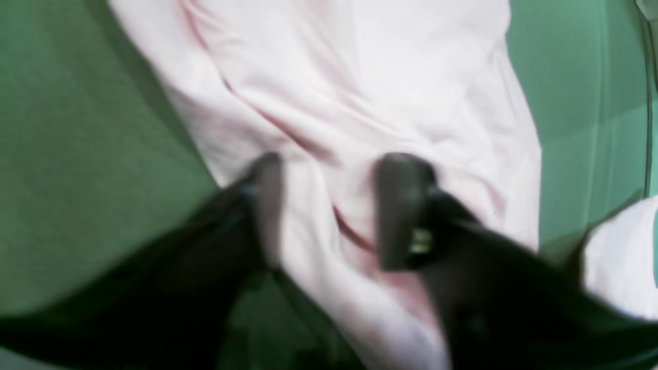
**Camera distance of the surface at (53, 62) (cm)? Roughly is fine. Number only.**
9

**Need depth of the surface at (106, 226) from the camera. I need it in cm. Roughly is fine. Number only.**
10

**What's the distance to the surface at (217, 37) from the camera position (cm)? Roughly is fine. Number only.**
11

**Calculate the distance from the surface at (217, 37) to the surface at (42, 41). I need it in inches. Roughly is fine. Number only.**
2

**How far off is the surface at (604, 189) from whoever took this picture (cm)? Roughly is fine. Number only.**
26

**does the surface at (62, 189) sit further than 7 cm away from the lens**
yes

